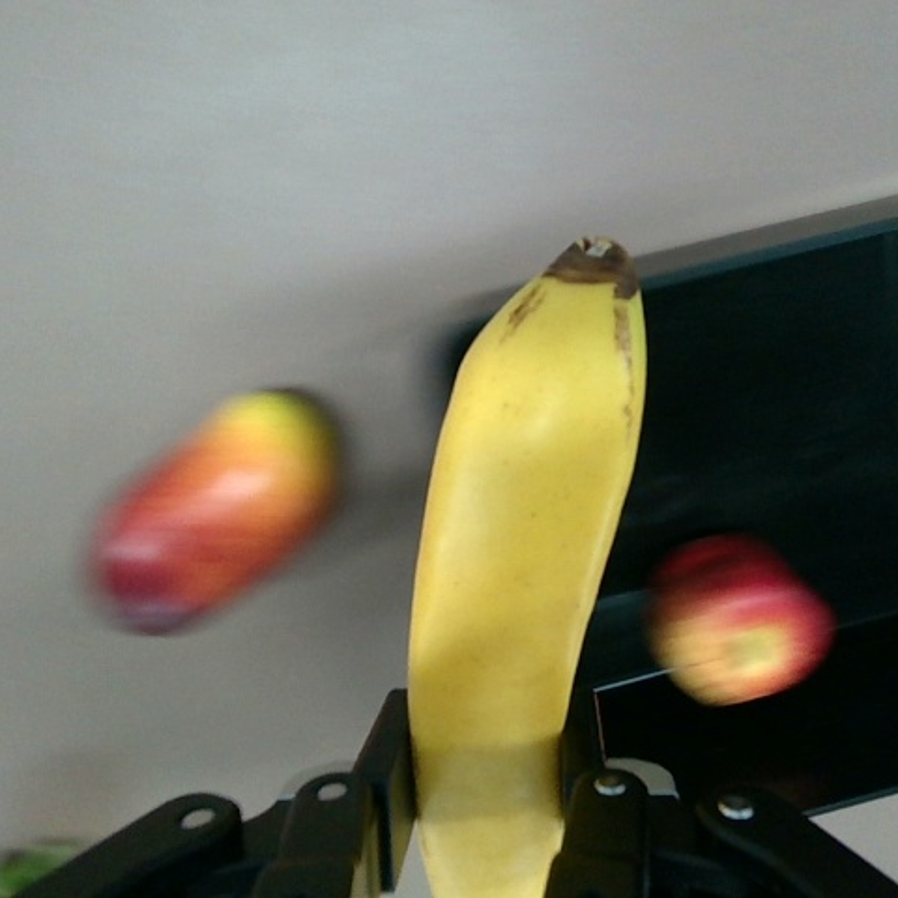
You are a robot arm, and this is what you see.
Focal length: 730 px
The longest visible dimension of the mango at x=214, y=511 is 12.0 cm.
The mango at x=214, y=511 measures 6.4 cm across.
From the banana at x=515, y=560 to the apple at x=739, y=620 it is 20.4 cm.
